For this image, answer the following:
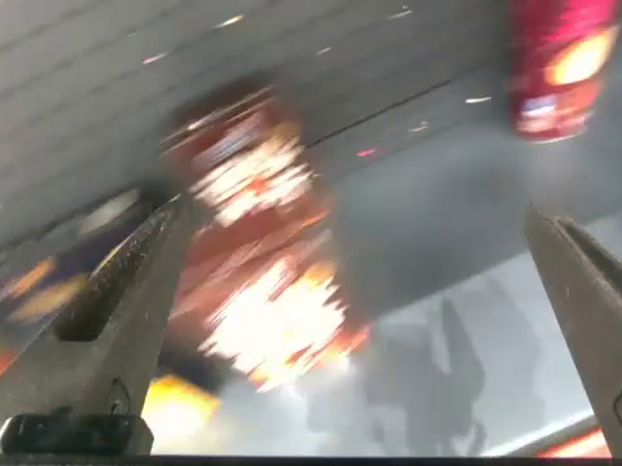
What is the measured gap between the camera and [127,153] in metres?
0.356

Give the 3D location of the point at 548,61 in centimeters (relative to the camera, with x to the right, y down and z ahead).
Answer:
(18.6, -13.4, 32.4)

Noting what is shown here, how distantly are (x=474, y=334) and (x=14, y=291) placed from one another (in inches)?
15.28

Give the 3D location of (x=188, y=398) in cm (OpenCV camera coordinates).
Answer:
(-9.0, 12.3, 31.4)

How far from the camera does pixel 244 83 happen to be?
336 mm

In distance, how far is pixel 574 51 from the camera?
1.025 ft

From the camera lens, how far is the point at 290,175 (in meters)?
0.362

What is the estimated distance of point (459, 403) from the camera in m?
0.293

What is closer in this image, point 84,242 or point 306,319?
point 306,319

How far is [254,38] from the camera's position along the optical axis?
0.318 m

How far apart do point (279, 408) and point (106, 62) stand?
284 mm

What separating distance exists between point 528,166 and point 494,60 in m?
0.105

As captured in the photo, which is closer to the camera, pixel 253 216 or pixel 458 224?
pixel 253 216

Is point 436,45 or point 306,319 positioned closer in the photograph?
point 306,319

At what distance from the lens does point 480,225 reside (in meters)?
0.367

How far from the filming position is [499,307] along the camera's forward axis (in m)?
0.323

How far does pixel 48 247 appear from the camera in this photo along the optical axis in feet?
1.193

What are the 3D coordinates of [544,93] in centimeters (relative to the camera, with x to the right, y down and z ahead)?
(19.6, -11.7, 34.6)

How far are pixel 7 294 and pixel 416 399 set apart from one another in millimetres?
355

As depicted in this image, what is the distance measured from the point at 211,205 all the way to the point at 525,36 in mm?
286

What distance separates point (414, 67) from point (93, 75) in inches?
10.17
